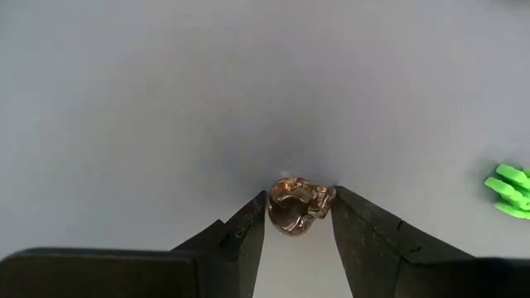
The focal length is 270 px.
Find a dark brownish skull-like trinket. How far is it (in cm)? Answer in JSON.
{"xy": [299, 205], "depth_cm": 10.1}
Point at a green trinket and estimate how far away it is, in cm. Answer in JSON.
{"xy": [509, 190], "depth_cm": 10.5}
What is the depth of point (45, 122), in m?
0.09
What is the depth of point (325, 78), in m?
0.09
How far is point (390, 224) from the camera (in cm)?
7.1
